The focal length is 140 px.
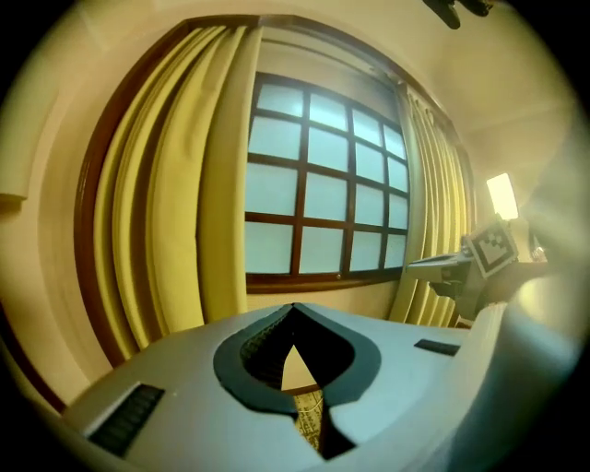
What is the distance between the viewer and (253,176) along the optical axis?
54.5 cm

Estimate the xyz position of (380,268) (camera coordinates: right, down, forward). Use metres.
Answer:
(0.532, 0.214, 0.748)

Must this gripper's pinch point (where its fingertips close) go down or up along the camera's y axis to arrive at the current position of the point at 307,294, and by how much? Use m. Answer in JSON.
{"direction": "down", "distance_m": 0.232}

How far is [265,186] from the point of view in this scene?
56.0 cm

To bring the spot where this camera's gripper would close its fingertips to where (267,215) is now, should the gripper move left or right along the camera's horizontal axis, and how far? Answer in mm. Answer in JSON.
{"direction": "left", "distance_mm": 109}

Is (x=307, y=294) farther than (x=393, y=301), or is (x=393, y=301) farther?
(x=393, y=301)

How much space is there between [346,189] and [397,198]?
0.425 meters

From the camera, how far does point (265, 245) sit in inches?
22.64

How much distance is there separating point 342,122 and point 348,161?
249 millimetres

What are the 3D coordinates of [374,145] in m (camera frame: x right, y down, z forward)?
(0.501, -0.536, 0.691)

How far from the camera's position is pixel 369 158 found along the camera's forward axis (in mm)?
688

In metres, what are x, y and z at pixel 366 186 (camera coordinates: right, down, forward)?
(0.406, -0.256, 0.691)

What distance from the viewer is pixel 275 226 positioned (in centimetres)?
58.0

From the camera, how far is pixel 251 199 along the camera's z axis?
54.9cm

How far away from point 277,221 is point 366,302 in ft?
2.277

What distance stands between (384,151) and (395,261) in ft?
2.339

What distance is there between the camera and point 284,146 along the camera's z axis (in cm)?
56.5

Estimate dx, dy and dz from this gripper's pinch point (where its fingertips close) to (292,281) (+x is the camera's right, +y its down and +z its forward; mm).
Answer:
(-6, 161, 489)

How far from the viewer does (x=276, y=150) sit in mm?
558

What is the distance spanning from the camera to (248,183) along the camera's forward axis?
54.2 centimetres

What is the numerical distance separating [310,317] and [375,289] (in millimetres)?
854

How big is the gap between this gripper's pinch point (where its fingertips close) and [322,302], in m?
0.620

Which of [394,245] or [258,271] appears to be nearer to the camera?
[258,271]

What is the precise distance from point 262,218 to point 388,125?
3.521ft

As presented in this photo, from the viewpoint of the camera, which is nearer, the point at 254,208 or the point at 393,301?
the point at 254,208
